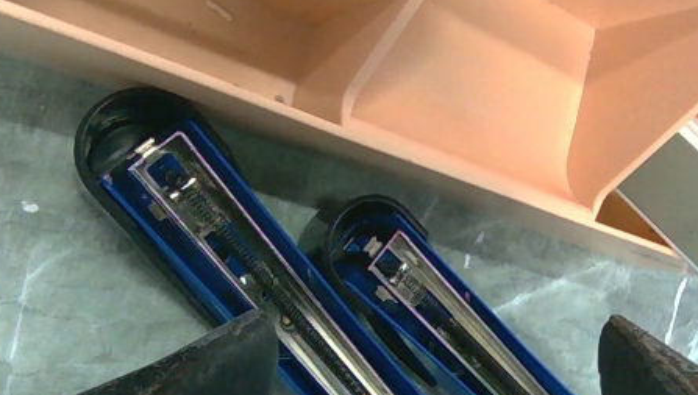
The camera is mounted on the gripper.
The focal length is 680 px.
Question: Estimate the camera's range to the surface at (5, 341).
Answer: 16.0 centimeters, roughly.

Question: How far away from the viewer does the surface at (562, 24) sit?
Answer: 19.2 centimeters.

Question: How far is the surface at (319, 0) away from the surface at (562, 24)?
Answer: Roughly 7.8 centimeters.

Question: Give me the depth of the surface at (319, 0).
Answer: Roughly 15.6 centimeters.

Question: Find the distance between the surface at (584, 356) and the camera.
Answer: Roughly 23.7 centimeters from the viewpoint.

Question: farther from camera: the surface at (680, 153) than the surface at (36, 264)?
Answer: Yes

